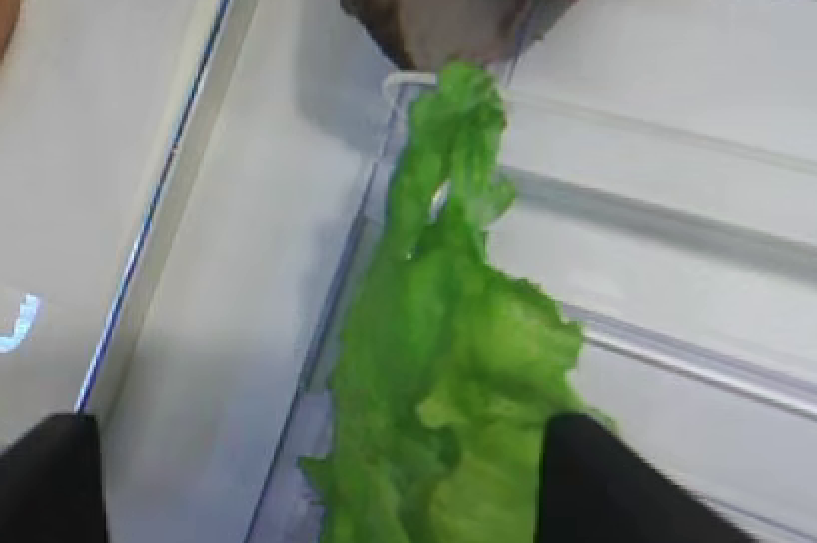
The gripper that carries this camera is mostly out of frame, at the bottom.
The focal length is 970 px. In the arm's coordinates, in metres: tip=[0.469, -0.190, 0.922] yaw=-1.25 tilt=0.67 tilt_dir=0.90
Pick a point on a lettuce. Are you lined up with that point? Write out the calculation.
Lettuce: pixel (456, 416)
Where the gripper would land if it went straight down: (423, 509)
Error right in the image ~ 0.009 m
Error up in the image ~ 0.014 m
Image right, in the arm's axes = (cos(yaw), sin(yaw)) = (cos(-1.25), sin(-1.25)) = (0.315, -0.949)
Image up, in the arm's axes = (-sin(yaw), cos(yaw)) = (0.949, 0.315)
Move = error right * image right + error up * image up = 0.009 * (0.315, -0.949) + 0.014 * (0.949, 0.315) = (0.016, -0.004) m
Goal = tip + move = (0.469, -0.190) + (0.016, -0.004) = (0.485, -0.194) m
Distance to move = sqrt(0.016**2 + (-0.004)**2) = 0.016 m
Lined up (within 0.02 m)? 0.016 < 0.02, so yes
